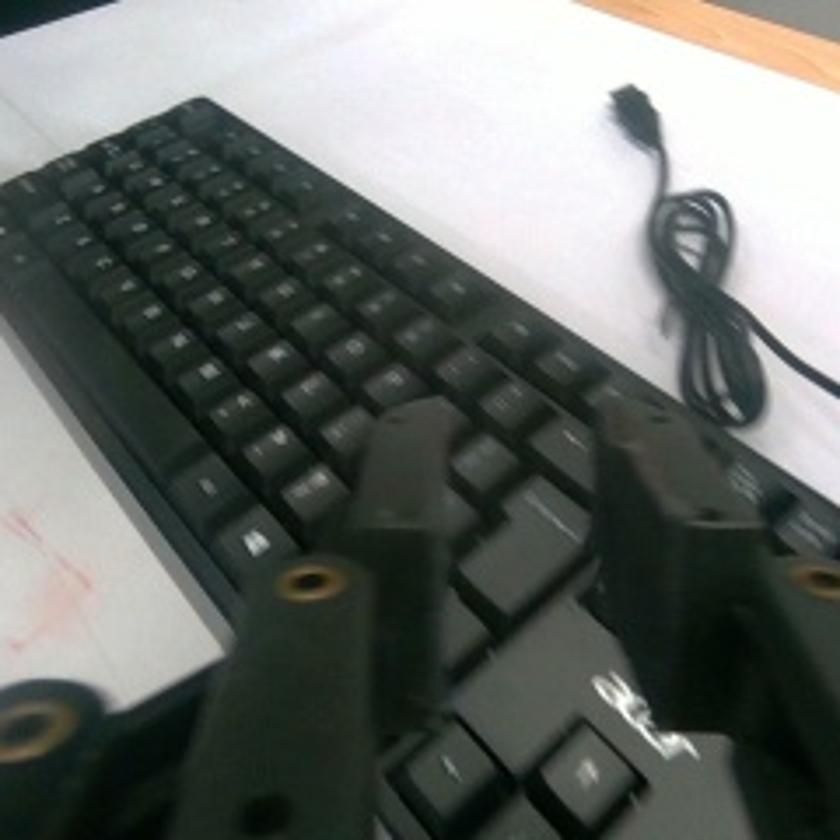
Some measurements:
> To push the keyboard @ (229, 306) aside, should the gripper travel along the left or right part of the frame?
Left
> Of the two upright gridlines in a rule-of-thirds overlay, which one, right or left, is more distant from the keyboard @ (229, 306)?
Right
